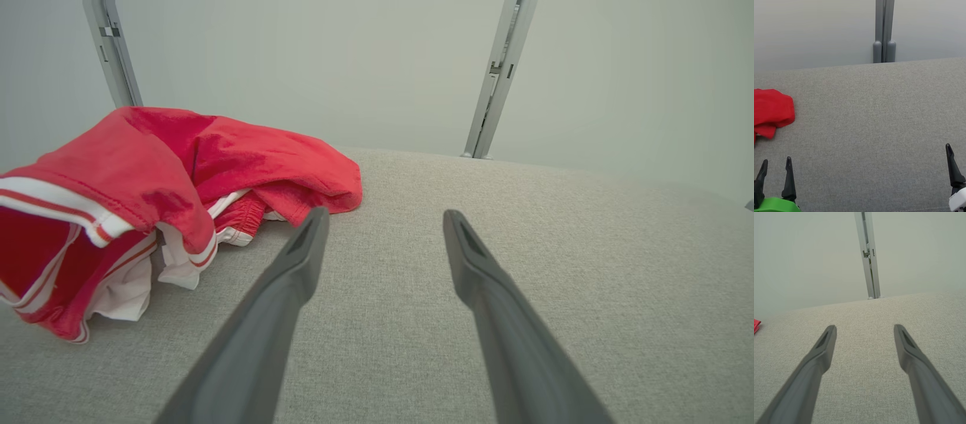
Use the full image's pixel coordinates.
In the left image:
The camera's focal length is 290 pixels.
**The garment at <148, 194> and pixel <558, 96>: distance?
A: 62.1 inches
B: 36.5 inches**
B

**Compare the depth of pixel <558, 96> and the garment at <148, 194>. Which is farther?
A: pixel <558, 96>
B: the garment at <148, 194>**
A

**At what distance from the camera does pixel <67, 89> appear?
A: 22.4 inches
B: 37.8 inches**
A

